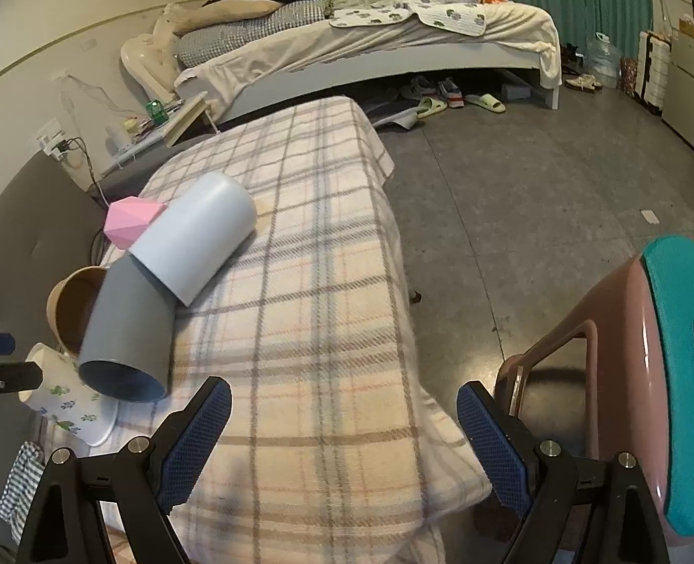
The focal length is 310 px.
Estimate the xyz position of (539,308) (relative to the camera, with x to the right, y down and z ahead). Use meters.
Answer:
(0.489, 0.061, 0.677)

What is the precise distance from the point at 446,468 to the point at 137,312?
21.7cm

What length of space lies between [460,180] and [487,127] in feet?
1.554

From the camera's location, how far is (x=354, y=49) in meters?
1.116

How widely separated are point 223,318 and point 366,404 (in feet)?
0.421

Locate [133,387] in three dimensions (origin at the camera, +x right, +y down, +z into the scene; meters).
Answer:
(-0.167, 0.081, 0.190)

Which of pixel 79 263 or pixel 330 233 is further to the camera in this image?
pixel 79 263

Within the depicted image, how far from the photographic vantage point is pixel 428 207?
98.3 cm

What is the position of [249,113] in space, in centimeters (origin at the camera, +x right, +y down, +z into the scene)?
(-49.6, -87.0, 136.6)

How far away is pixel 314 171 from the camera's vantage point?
0.313 m

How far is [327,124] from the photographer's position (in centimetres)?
38.4

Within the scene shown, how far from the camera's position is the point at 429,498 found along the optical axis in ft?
0.403

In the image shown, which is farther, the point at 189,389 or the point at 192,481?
the point at 189,389

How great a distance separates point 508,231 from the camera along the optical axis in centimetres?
84.2

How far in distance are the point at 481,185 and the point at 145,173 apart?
1.118 metres

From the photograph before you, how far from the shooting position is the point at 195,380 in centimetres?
19.4

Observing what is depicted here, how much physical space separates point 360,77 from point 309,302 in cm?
141.3

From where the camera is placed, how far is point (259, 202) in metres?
0.304

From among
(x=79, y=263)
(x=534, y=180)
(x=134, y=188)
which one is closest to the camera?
(x=79, y=263)

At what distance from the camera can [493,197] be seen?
3.087ft

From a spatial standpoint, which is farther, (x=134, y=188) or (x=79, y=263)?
(x=134, y=188)

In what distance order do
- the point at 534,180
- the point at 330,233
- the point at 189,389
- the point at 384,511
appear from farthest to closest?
the point at 534,180, the point at 330,233, the point at 189,389, the point at 384,511

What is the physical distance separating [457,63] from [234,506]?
5.399 feet
